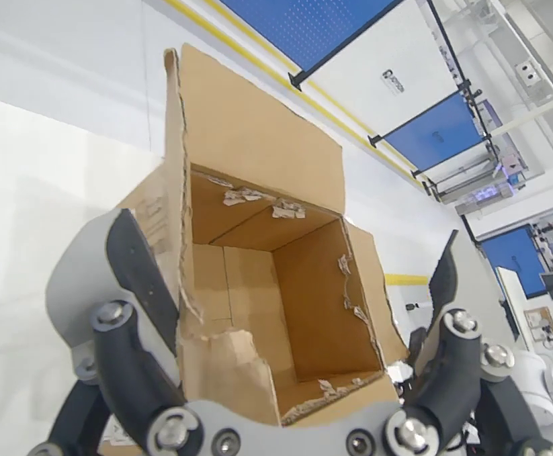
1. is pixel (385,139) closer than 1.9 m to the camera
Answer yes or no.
No.
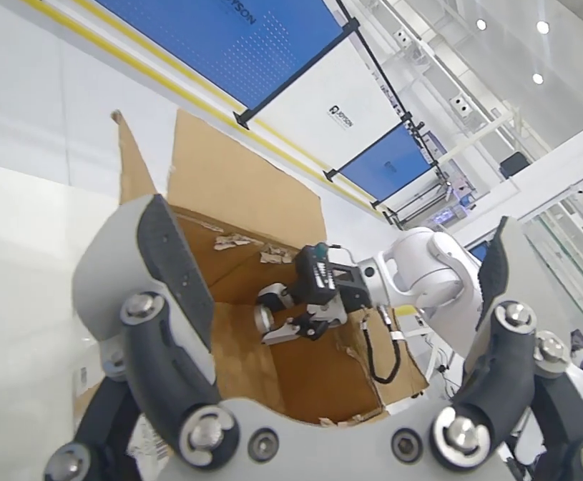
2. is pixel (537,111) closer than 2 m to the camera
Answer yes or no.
No.
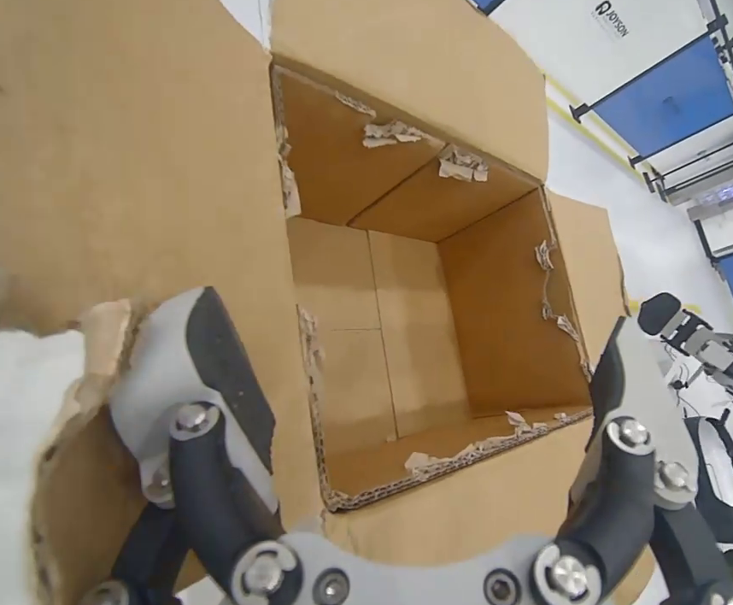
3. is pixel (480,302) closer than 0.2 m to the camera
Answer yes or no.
No.
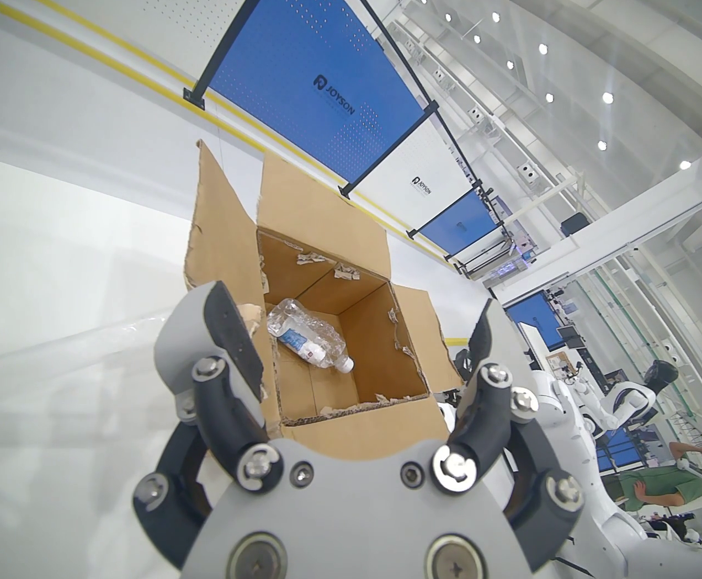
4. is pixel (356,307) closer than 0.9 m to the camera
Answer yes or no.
Yes.
